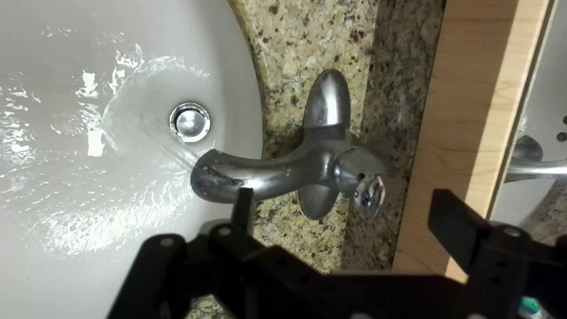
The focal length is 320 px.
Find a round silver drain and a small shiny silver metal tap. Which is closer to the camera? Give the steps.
Round silver drain: at (189, 120), depth ≈ 43.0 cm
Small shiny silver metal tap: at (331, 166), depth ≈ 27.7 cm
Compare the depths: 27.7 < 43.0
Closer: small shiny silver metal tap
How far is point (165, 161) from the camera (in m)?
0.429
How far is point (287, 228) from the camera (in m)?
0.359
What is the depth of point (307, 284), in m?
0.083
